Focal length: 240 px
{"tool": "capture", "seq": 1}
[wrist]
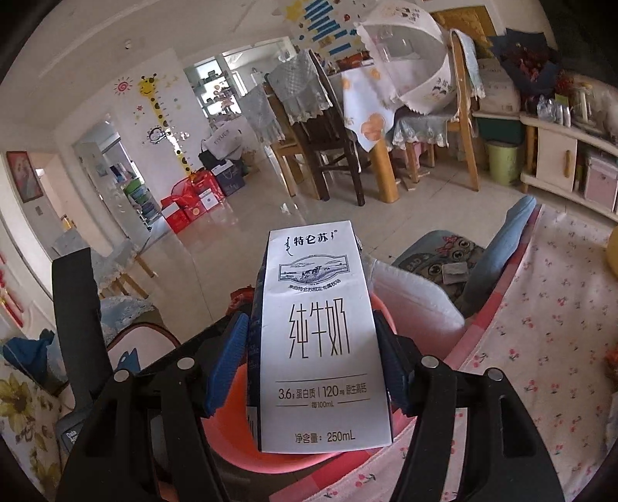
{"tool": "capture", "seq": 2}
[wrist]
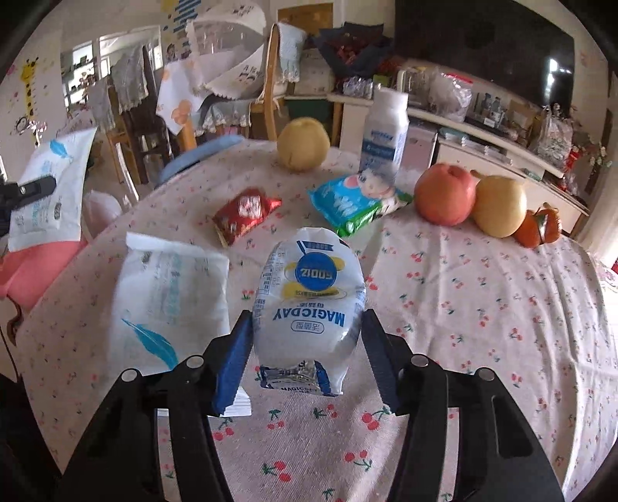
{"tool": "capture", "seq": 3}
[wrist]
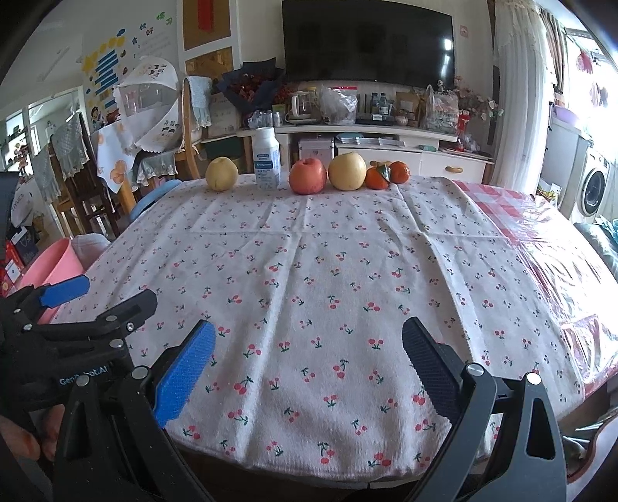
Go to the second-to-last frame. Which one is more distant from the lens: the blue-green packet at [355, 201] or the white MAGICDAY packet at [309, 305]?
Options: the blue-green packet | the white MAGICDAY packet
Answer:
the blue-green packet
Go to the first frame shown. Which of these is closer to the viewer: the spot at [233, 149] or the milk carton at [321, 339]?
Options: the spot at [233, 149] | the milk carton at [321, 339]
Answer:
the milk carton at [321, 339]
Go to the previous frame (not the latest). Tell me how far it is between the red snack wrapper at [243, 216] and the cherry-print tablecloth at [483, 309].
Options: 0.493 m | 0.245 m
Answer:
0.245 m
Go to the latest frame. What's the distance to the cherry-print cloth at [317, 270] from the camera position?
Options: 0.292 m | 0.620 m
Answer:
0.292 m
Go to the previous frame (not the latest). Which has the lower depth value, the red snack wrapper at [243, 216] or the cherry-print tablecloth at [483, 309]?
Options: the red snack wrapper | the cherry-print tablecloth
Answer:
the cherry-print tablecloth
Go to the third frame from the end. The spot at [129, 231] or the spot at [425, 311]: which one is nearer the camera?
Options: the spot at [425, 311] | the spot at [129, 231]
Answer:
the spot at [425, 311]
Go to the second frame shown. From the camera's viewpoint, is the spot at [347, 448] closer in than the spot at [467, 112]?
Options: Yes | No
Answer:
Yes
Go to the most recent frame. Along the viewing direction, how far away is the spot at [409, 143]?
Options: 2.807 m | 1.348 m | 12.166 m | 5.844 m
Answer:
1.348 m
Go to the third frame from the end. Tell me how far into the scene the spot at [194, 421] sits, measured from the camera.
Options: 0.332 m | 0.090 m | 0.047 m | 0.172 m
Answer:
0.047 m
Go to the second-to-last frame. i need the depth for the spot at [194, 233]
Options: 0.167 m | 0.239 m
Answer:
0.239 m
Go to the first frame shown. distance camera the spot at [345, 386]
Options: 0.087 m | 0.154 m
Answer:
0.087 m
